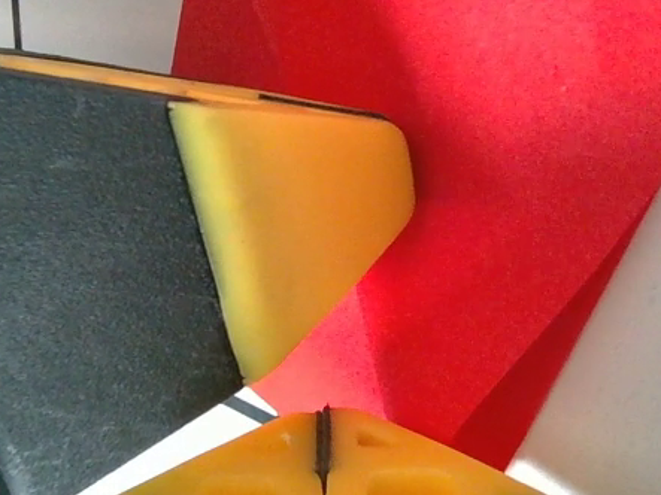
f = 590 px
the camera and the red sheet seen at [506, 131] less than 4 cm apart? no
What is the depth value of the point at [67, 194]? Reply in plain English. The distance between the lens and the point at [67, 194] is 6.1 cm.
Estimate the camera's range to the point at [118, 448]. Reply in plain English. The point at [118, 448] is at a depth of 7.1 cm.
distance the point at [67, 194] and the red sheet seen at [506, 131]
Reply in plain English. The straight-line distance between the point at [67, 194] and the red sheet seen at [506, 131] is 5.9 cm.
